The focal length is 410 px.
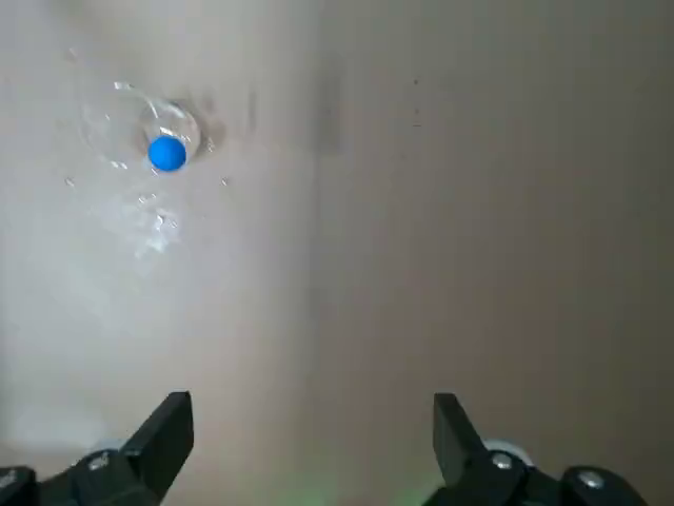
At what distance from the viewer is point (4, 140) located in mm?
599

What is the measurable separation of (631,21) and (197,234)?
2.108 ft

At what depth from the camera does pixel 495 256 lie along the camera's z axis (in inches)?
22.72

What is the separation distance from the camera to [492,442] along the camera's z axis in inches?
24.52

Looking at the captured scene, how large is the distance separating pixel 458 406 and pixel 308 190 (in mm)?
485

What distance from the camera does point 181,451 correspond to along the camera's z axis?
0.417ft

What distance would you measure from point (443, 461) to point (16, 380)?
31.57 inches

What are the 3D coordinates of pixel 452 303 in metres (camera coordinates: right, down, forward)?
(0.166, 0.070, 0.594)

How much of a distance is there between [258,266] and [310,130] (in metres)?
0.209

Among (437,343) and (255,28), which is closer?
(255,28)

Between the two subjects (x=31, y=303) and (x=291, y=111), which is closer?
(x=291, y=111)

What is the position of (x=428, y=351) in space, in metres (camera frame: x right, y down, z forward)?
(0.134, 0.145, 0.610)

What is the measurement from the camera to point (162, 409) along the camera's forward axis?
12.2 centimetres

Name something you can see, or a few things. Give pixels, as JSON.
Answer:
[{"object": "beaker", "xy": [132, 124]}]

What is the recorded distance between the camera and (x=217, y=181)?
23.11 inches

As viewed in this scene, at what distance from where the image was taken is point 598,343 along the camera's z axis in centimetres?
58.8

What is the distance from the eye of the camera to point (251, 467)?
2.187 ft

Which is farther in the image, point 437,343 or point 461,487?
point 437,343
